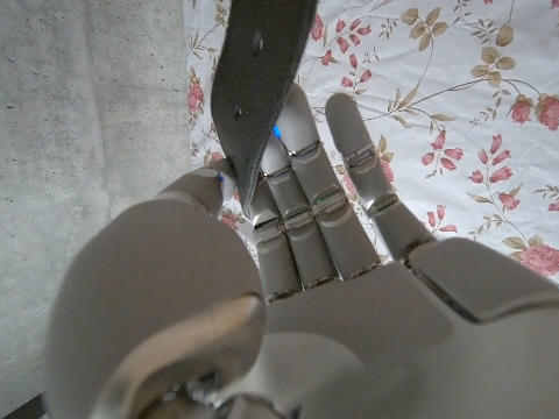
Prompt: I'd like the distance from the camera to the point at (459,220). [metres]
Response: 0.424 m

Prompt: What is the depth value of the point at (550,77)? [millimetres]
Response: 322 mm

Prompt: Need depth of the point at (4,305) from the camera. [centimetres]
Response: 80.7 cm

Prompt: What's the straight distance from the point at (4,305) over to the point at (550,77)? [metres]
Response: 1.332 m

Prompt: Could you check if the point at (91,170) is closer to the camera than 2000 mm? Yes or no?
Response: yes

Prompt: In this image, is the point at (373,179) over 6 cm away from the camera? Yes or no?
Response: yes

